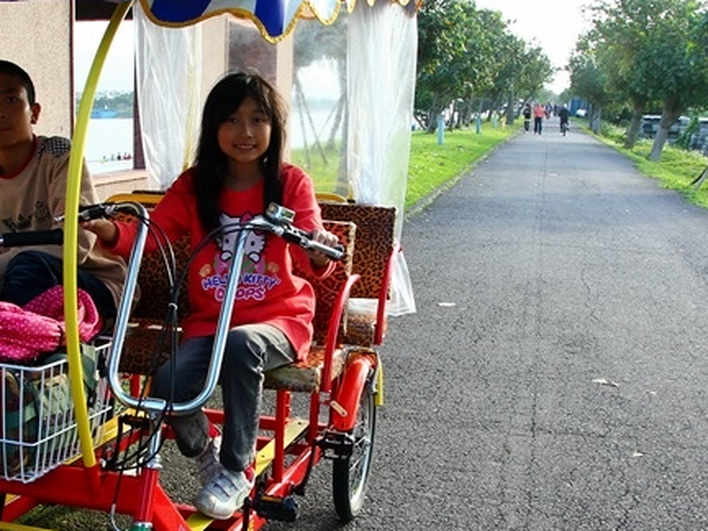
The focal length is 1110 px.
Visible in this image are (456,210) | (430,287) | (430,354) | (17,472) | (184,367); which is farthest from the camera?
(456,210)

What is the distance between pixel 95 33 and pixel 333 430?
20.4 ft

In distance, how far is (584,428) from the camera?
641cm

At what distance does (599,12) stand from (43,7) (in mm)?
48137

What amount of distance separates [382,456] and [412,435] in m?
0.40

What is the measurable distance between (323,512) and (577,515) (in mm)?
1128

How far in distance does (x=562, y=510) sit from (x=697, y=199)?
19.0 meters

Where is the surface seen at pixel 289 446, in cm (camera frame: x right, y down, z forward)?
(-27, 75, 457)

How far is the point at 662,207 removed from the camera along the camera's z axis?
21077mm

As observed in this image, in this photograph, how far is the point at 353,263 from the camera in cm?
499

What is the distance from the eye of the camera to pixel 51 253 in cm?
347

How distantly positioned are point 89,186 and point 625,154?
44457mm

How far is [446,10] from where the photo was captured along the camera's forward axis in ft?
95.8

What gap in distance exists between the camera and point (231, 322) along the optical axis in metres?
3.94

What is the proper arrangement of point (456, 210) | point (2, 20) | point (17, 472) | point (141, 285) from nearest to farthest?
1. point (17, 472)
2. point (141, 285)
3. point (2, 20)
4. point (456, 210)

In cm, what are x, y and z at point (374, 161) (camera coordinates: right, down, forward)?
(12, -69, 749)

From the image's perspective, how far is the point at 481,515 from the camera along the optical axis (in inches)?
198

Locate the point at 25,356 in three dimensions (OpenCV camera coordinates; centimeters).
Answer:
(-84, 23, 276)

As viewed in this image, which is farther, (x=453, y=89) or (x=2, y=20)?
(x=453, y=89)

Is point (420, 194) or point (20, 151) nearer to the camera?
point (20, 151)

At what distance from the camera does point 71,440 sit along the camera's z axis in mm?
2987

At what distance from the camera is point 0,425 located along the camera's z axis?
273cm

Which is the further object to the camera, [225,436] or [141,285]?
[141,285]
